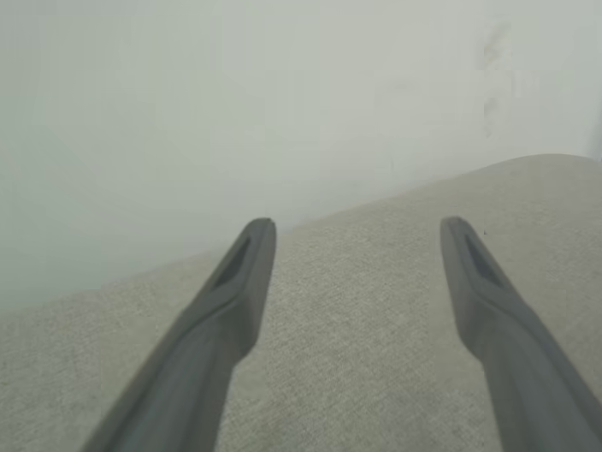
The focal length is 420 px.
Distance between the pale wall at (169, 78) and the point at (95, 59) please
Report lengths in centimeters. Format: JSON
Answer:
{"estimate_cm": 6.0}
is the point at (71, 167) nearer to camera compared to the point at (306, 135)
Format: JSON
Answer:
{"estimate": true}
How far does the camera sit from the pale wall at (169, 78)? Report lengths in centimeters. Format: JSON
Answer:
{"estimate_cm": 40.0}
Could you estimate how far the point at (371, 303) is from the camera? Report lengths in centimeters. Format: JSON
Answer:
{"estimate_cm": 24.0}
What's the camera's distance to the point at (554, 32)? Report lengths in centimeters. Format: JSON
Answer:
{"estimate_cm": 62.1}
